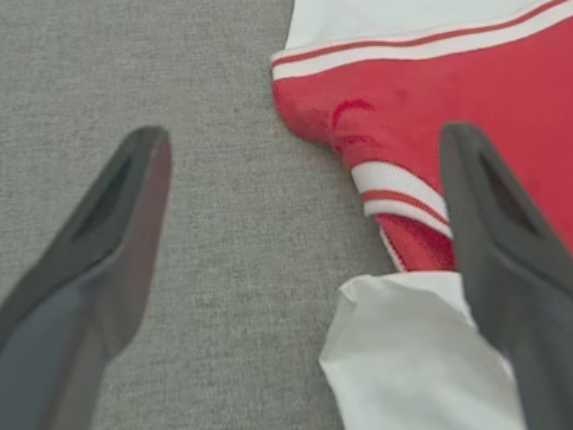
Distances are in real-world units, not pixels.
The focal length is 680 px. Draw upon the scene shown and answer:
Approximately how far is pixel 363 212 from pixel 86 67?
0.13m

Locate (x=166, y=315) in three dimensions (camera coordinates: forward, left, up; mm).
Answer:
(210, 36, -29)

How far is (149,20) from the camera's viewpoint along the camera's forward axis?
29.4 cm

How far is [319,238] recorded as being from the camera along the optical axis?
227 mm

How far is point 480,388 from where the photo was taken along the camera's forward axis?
187mm

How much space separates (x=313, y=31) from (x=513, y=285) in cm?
22.3

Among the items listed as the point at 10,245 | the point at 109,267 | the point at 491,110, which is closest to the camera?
the point at 109,267

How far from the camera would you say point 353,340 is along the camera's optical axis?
19.8 cm

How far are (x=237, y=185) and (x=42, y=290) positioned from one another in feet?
0.53

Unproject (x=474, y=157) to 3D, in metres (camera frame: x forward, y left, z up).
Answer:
(0.098, -0.027, 0.008)

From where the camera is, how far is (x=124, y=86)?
0.27 m

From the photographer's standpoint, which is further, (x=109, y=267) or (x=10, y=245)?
(x=10, y=245)

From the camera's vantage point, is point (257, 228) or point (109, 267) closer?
point (109, 267)

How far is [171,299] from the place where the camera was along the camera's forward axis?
0.698ft

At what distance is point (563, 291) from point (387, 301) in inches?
4.63

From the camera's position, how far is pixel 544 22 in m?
0.29

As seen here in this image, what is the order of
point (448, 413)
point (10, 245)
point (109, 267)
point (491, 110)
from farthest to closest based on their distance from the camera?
point (491, 110) → point (10, 245) → point (448, 413) → point (109, 267)

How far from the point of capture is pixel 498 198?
0.09 metres

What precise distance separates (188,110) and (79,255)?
0.595 feet

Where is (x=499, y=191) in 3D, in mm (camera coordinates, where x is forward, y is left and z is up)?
(92, -29, 3)

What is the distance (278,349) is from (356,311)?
0.03m

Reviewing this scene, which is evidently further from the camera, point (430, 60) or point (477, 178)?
point (430, 60)

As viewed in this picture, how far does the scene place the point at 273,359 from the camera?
0.669 ft
